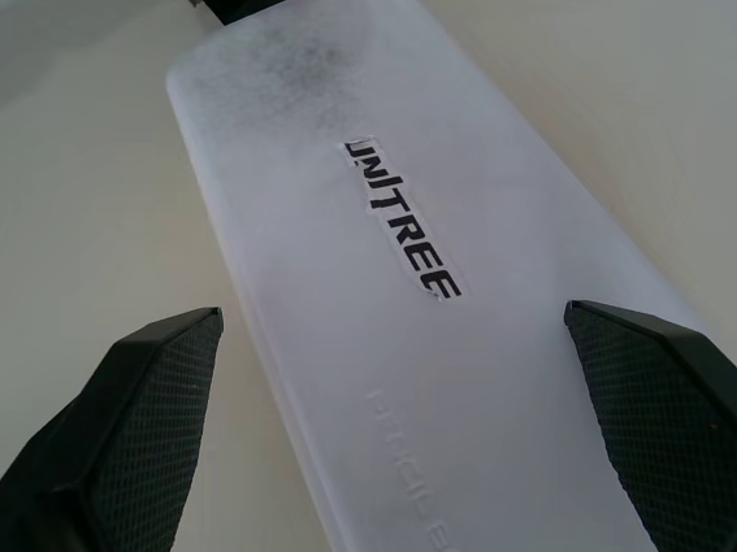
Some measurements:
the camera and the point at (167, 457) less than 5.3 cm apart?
nope
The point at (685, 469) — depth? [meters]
Roughly 0.069 m from the viewpoint.
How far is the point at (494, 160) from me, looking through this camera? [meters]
0.122 m from the camera.
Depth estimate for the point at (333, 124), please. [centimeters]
It's 13.1 cm away.
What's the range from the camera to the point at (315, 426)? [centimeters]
Maybe 9.7 cm.
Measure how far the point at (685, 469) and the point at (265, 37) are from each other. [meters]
The distance is about 0.152 m.
